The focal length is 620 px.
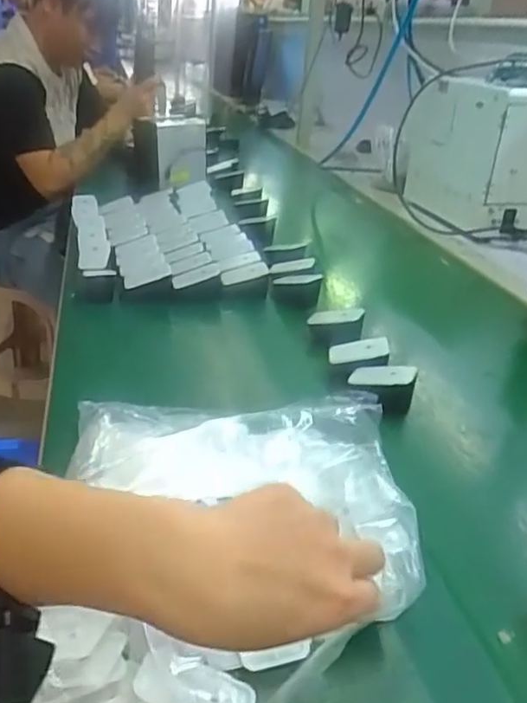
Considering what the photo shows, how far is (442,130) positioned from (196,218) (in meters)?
0.49

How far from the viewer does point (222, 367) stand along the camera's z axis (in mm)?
788

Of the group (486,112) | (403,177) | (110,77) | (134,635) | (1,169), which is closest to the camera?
(134,635)

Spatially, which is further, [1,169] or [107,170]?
[1,169]

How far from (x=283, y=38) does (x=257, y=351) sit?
1.70 m

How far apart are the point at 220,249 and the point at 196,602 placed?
28.89 inches

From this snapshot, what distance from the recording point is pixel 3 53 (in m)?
1.22

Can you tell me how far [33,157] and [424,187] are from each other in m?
0.79

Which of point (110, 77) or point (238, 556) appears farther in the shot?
point (110, 77)

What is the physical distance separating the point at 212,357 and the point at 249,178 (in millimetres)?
905

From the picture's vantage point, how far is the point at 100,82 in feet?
7.76

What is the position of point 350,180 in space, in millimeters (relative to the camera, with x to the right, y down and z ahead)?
(202, -404, 1511)

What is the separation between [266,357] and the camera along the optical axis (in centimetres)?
78.0

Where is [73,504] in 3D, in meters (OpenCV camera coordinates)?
(-0.082, 0.066, 0.260)

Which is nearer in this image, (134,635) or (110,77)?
(134,635)

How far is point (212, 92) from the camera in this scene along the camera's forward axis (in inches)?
100.29

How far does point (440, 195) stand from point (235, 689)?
1009 millimetres

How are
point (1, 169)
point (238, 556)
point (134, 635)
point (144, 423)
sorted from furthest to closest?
point (1, 169) > point (144, 423) > point (134, 635) > point (238, 556)

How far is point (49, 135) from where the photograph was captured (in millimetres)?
1416

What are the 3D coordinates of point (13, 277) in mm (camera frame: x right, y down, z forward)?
(-602, -177, 1470)

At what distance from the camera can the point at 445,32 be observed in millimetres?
1293

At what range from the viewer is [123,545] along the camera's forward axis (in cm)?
25.2

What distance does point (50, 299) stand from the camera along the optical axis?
1519 mm
